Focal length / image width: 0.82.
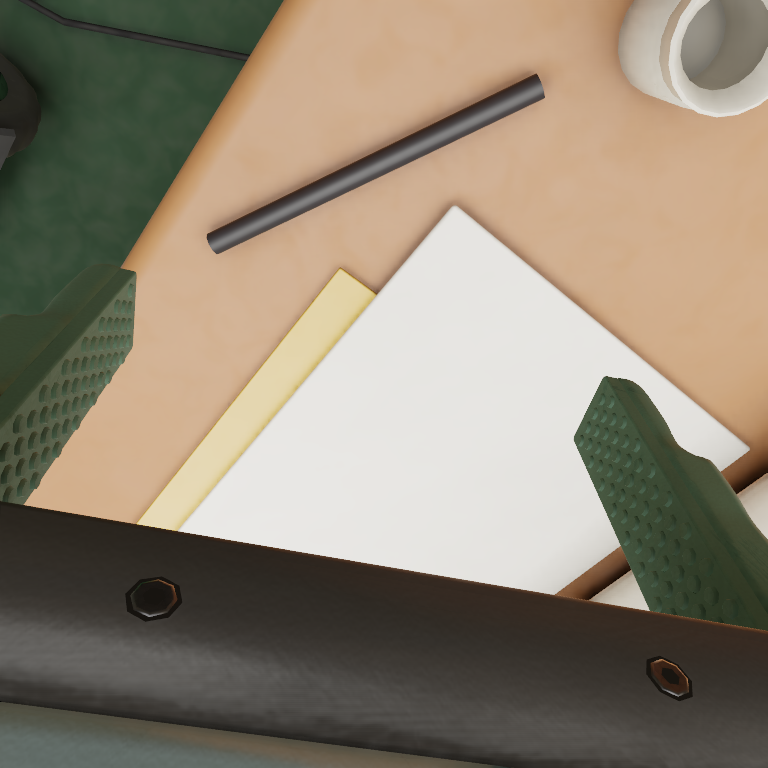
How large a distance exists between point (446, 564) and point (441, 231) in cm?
25.0

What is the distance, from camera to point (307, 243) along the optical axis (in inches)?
13.51

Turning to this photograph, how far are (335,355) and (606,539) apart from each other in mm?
242

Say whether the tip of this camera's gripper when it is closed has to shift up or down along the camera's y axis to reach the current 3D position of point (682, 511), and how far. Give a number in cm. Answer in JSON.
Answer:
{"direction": "down", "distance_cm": 2.8}

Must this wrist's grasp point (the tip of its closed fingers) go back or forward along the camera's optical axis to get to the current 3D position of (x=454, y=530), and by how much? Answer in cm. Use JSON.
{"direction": "forward", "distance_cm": 29.4}

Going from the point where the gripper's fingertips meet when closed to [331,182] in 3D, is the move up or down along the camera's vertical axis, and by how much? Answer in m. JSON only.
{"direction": "up", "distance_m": 0.094}

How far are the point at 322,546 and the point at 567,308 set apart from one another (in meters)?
0.235

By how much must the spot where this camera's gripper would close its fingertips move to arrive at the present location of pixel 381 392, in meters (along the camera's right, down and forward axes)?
(0.001, 0.011, 0.231)

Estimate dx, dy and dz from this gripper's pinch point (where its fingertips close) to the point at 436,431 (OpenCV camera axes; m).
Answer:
(0.036, 0.035, 0.248)

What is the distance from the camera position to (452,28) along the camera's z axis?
291 mm

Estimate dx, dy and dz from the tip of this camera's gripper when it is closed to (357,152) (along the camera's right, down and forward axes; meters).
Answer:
(-0.011, -0.110, 0.166)

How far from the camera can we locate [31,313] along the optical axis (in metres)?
1.169

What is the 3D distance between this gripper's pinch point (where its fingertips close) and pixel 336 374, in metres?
0.225

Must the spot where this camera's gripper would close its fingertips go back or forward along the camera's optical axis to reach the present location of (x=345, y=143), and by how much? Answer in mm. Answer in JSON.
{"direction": "forward", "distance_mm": 164}

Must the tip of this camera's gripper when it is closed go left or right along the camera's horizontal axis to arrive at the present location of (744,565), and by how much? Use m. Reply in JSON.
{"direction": "right", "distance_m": 0.061}

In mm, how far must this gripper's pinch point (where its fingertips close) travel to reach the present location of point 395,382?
228

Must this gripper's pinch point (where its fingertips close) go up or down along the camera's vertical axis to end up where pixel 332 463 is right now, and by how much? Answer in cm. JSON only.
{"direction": "down", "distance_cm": 5.7}

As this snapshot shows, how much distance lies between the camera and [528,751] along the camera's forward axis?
0.175 ft

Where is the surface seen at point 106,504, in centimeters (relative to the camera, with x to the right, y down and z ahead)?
(-19.1, 8.3, 43.8)

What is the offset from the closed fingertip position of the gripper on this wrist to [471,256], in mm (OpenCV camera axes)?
(49, -62, 187)
